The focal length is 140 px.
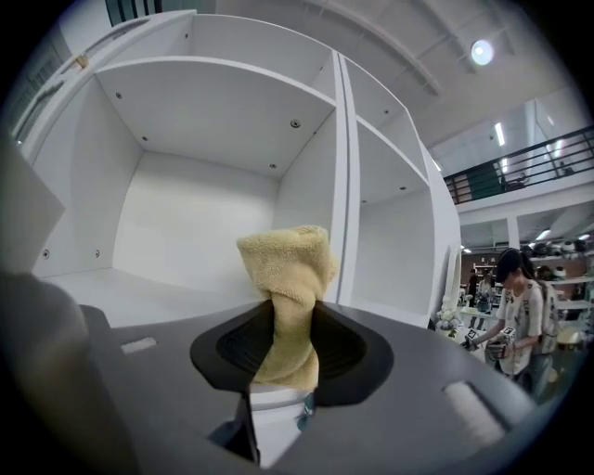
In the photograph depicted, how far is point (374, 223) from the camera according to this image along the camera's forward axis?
392 millimetres

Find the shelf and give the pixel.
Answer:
[139, 283]

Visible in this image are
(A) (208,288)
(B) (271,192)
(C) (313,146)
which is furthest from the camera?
(B) (271,192)

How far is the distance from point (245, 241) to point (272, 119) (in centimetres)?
19.2

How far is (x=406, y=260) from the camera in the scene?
28.3 centimetres

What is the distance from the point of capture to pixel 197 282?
0.883ft

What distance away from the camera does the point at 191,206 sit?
27.7cm

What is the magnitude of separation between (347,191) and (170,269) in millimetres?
371

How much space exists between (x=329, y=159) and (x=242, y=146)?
0.625 ft

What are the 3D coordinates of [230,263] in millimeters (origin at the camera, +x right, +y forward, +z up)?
(-147, 302, -69)

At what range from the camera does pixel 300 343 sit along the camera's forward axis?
0.10 metres

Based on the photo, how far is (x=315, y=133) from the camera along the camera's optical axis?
19.2 centimetres

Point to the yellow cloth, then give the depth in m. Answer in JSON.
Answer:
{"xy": [286, 264], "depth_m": 0.097}

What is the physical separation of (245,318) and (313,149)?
0.721ft

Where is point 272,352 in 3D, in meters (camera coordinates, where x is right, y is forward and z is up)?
(-0.019, 0.098, -0.101)

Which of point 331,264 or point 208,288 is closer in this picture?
point 331,264

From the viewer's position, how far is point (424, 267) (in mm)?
241

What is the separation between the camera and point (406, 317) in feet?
0.75

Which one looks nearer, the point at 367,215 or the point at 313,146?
the point at 313,146
